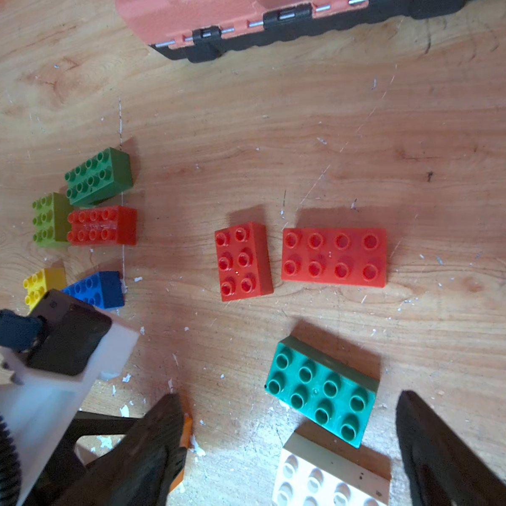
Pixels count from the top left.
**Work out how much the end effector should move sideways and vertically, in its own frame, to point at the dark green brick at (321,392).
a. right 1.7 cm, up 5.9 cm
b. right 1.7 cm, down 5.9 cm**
b. right 1.7 cm, down 5.9 cm

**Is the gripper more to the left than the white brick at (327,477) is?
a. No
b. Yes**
b. Yes

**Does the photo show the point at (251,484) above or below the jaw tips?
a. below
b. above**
a. below

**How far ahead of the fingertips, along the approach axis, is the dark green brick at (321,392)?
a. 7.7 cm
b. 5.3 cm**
b. 5.3 cm

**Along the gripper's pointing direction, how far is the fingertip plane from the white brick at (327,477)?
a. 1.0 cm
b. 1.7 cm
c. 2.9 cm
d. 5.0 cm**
c. 2.9 cm

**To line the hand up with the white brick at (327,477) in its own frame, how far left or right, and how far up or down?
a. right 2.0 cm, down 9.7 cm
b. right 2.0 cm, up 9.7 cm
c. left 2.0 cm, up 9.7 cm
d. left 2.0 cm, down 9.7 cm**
a. right 2.0 cm, down 9.7 cm

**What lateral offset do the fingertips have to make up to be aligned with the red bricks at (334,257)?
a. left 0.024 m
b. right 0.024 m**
b. right 0.024 m

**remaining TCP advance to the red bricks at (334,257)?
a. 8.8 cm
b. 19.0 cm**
a. 8.8 cm

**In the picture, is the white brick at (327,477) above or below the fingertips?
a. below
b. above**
a. below

